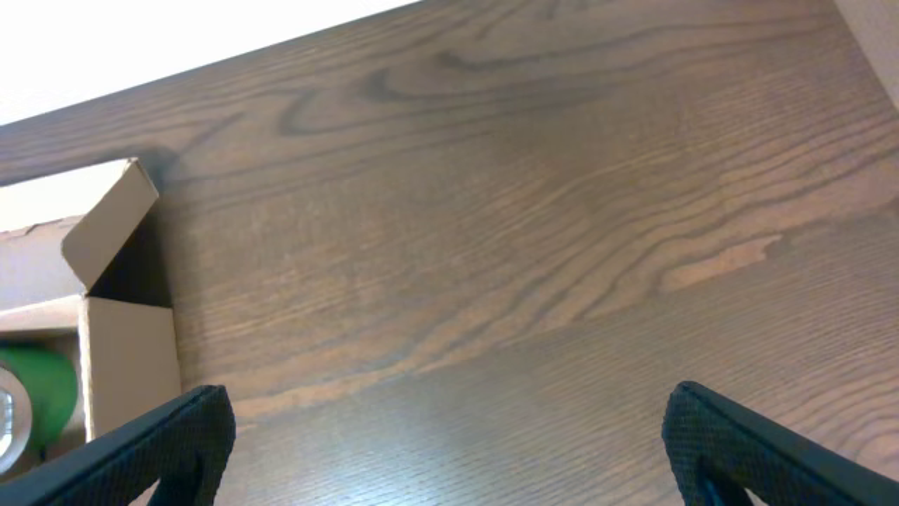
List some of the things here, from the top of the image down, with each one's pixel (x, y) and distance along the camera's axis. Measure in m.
1. open cardboard box: [59, 234]; 0.426 m
2. green cylindrical roll: [48, 378]; 0.364 m

